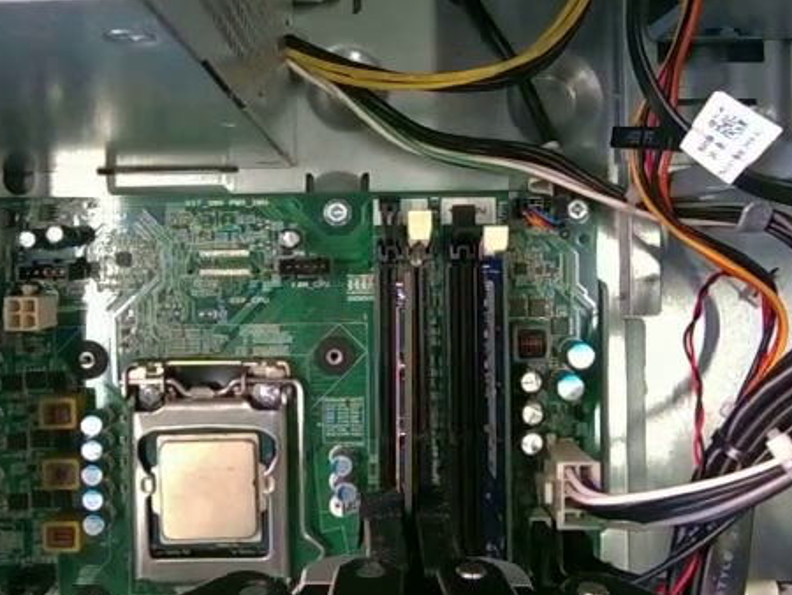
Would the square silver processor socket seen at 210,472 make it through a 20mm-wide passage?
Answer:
Nope.
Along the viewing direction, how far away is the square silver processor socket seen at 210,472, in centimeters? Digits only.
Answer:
20.4
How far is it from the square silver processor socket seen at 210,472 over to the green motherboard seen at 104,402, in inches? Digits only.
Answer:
1.5
